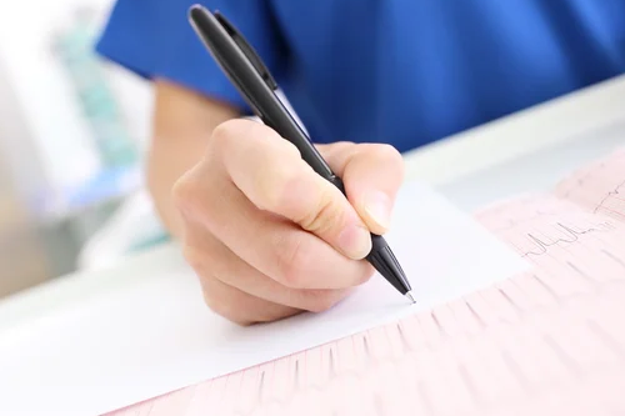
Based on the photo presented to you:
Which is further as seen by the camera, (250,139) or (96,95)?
(96,95)

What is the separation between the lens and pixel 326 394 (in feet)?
0.68

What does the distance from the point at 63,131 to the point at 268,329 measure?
4.06 ft

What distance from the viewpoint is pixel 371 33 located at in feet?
1.61

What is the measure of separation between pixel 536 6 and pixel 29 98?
3.69ft

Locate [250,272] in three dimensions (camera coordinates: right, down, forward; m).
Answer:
(-0.02, 0.03, 0.26)

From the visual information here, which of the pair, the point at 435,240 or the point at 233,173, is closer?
the point at 233,173

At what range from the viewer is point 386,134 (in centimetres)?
52

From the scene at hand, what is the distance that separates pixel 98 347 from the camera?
0.31 meters

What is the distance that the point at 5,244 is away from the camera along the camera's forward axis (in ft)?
3.97

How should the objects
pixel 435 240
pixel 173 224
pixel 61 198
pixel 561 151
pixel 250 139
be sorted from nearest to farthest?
pixel 250 139 < pixel 435 240 < pixel 561 151 < pixel 173 224 < pixel 61 198

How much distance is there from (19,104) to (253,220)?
1231mm

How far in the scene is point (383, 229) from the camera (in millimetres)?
245

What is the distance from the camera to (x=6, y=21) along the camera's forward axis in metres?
1.31

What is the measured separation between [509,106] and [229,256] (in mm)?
305

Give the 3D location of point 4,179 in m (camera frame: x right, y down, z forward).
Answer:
(-0.59, -0.05, 1.24)

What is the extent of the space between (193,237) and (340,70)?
275mm

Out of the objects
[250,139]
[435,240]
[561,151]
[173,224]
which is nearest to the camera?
[250,139]

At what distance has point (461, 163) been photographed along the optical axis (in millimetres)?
408

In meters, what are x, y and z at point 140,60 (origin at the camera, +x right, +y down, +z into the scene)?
(-0.15, -0.13, 0.55)

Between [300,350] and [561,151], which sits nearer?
[300,350]

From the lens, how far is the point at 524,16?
19.1 inches

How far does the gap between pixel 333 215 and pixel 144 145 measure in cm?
125
